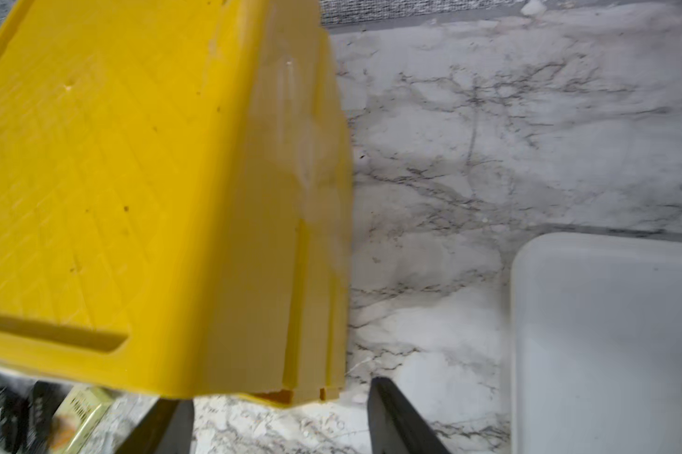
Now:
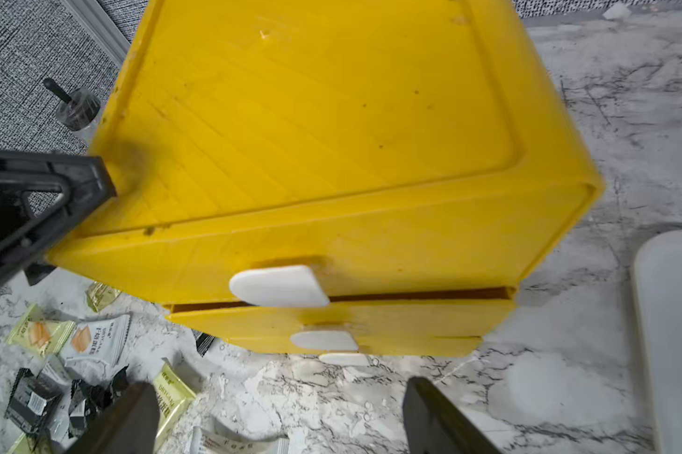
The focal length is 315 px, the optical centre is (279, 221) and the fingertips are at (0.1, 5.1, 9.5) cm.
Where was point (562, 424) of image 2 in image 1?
[438, 421]
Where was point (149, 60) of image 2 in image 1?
out of view
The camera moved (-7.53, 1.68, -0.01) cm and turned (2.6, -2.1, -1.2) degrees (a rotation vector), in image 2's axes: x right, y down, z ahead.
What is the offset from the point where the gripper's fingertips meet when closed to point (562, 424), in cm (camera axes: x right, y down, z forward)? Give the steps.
Same point in image 1: (438, 421)
Lens distortion: small
Corrected for the turn = (438, 421) rotated by (-2.6, 2.1, 1.2) degrees = (453, 450)
Disparity in x = 453 - 562 = -109 px
Pixels from centre = 453 - 279 = 174 px
Depth = (focal length * move right - pixels from centre * move ahead) / disparity = (315 * (-7.53) - 174 * (-0.01)) / (-109) = (-2371.95 - (-1.74)) / (-109) = -2370.21 / (-109) = 21.7 cm
Right of the camera: about 19.6 cm
Down from the camera: about 13.1 cm
From the fingertips = (right, down, depth) - fingertips = (19.6, 13.1, 21.7) - (0.1, 5.1, 9.5) = (19.5, 8.0, 12.2) cm
If I closed now, would that point be between the fingertips? no
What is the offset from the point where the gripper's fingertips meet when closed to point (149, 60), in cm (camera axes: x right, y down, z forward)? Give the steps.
Same point in image 1: out of view, so can't triangulate
Depth: about 18.2 cm
Right of the camera: about -7.5 cm
Down from the camera: about -8.7 cm
From the fingertips = (right, down, depth) - fingertips = (-7.5, -8.7, 18.2) - (0.1, 5.1, 9.5) = (-7.6, -13.8, 8.7) cm
If I closed now, would that point be between the fingertips? no
